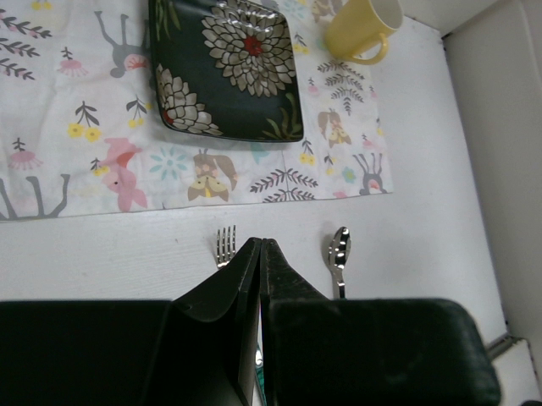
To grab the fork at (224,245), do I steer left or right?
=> left
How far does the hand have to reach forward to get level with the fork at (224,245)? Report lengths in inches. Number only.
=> 4.8
